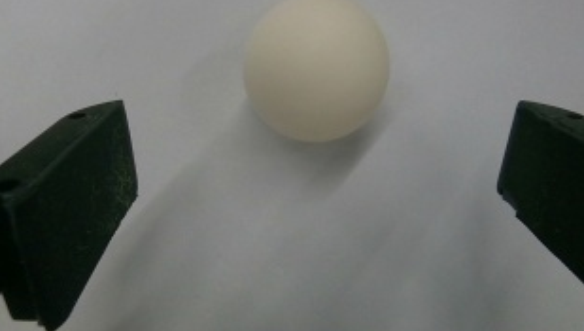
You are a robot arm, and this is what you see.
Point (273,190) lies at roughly 12.1 centimetres from the camera.
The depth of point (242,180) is 12.1 centimetres.
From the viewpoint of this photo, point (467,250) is 11.8 centimetres away.
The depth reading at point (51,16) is 13.7 centimetres.
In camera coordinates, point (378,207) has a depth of 12.1 centimetres.
